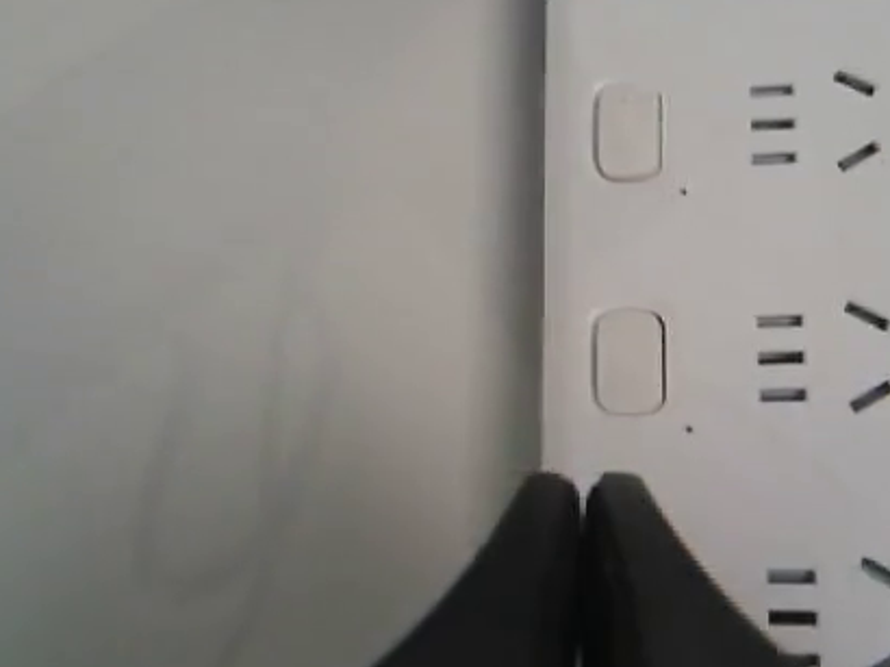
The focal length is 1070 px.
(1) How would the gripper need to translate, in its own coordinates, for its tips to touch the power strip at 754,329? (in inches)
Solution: Move the gripper 1.2 inches right, 0.4 inches up and 2.4 inches forward.
